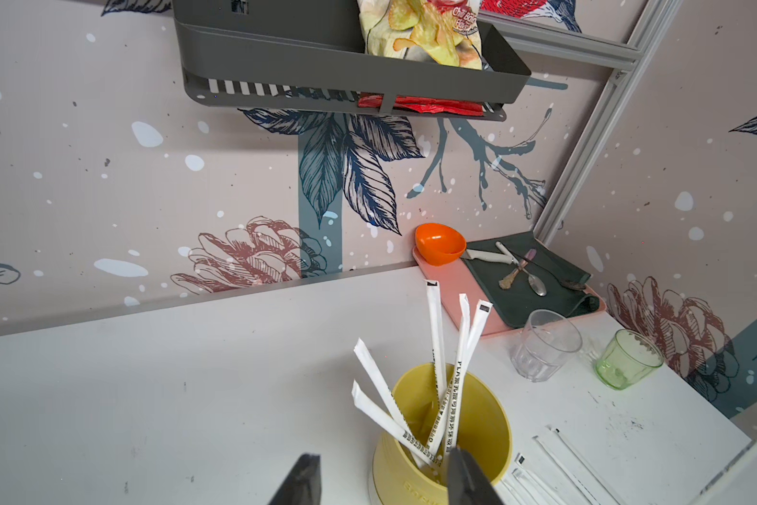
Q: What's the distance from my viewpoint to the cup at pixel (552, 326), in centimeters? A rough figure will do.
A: 55 centimeters.
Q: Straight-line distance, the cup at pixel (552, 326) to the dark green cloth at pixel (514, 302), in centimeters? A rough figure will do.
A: 13 centimeters.
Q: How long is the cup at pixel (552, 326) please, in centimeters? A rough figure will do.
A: 11 centimeters.
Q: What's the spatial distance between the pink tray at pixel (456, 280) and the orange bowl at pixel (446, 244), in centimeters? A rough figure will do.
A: 8 centimeters.
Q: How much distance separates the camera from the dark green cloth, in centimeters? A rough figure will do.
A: 68 centimeters.
